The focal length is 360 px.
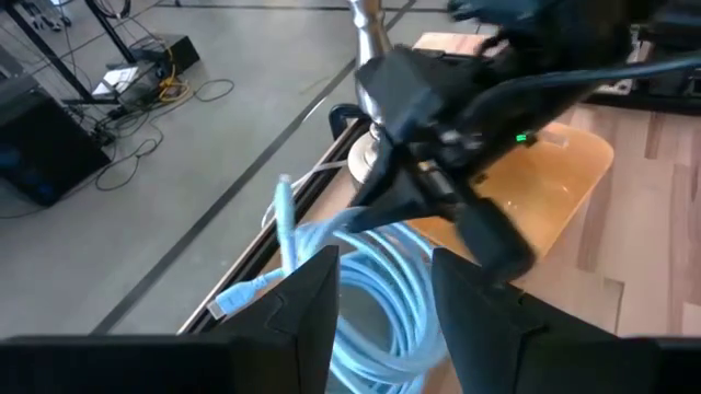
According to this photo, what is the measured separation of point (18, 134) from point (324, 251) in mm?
2744

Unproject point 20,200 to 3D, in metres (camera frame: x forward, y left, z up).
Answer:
(2.308, 2.191, 0.000)

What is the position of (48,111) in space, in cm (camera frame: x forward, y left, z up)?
(210.4, 182.8, 53.8)

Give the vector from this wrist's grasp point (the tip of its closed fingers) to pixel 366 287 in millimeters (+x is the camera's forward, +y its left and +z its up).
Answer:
(225, -2, -62)

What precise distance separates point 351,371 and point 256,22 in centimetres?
401.3

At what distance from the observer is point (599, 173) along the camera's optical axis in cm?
37.2

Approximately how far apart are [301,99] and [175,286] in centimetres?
145.2

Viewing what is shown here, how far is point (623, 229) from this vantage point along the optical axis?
0.37 meters

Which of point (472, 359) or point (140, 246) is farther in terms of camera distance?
point (140, 246)

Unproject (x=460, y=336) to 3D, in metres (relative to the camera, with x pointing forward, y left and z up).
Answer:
(0.083, -0.025, -0.032)

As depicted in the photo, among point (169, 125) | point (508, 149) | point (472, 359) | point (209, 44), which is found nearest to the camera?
point (472, 359)

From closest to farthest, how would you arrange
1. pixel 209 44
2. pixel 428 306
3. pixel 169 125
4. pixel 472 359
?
pixel 472 359
pixel 428 306
pixel 169 125
pixel 209 44

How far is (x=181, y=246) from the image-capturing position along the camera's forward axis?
1.79m

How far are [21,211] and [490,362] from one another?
10.134ft

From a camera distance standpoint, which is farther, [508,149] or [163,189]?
[163,189]

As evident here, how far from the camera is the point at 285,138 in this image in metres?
2.20

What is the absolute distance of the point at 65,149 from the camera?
2.23 meters

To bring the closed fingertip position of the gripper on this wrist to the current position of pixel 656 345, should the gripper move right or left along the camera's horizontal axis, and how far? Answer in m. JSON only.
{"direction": "right", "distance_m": 0.020}

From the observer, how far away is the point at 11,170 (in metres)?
2.04

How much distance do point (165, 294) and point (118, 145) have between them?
5.127 feet

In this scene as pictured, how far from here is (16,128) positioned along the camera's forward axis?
6.587ft

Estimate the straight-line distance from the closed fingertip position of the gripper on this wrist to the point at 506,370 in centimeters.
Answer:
5.1

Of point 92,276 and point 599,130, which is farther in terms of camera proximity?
point 92,276

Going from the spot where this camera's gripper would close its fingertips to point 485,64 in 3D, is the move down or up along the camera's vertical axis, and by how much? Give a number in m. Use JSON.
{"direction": "up", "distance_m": 0.098}

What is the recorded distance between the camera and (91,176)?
94.27 inches

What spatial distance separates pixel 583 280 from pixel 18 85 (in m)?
3.03

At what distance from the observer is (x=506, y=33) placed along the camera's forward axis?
0.17 m
